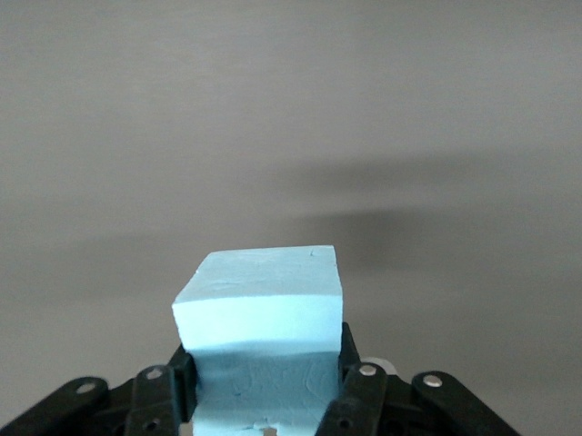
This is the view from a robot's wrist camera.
Where along the depth axis is pixel column 55, row 24, counting from the camera in cm? A rough figure will do. Answer: 31 centimetres.
Distance of pixel column 225, row 36 from the lens in cm? A rough figure will do. Answer: 32 centimetres.
What distance is pixel column 90, row 395 from the camera at in cm? A rough figure will do. Answer: 10 centimetres.
Farther one, pixel column 188, row 85 or pixel column 33, row 412? Answer: Pixel column 188, row 85.
Taking depth into account, what's the distance between pixel column 90, row 395 and pixel column 225, row 36 in cm? A rough figure will do. Answer: 31 centimetres.
